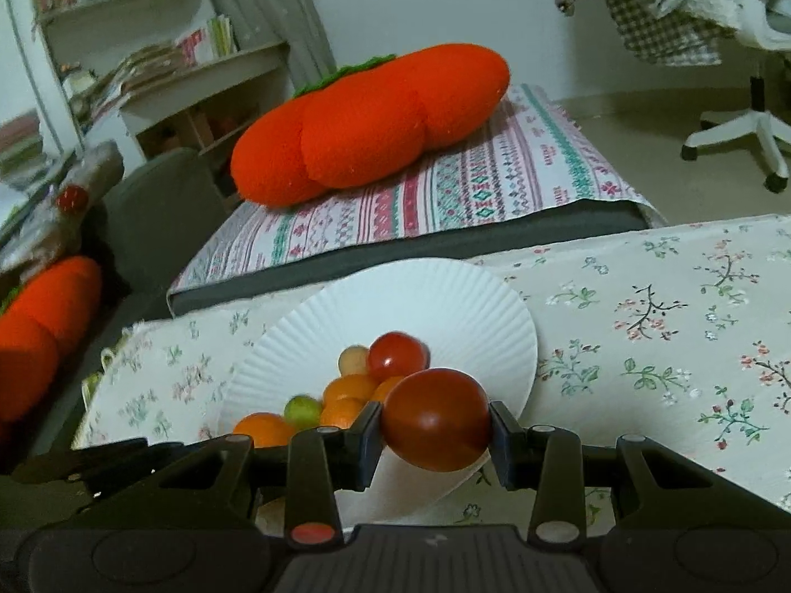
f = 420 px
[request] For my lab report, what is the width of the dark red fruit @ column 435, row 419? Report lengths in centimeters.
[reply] around 3.4 cm
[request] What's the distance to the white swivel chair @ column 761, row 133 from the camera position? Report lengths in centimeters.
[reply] around 85.5 cm
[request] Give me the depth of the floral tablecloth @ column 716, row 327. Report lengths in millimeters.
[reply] around 234 mm
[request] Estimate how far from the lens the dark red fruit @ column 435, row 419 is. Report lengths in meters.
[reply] around 0.119 m
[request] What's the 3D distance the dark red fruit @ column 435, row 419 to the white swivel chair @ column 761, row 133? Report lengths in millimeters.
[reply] around 1345 mm
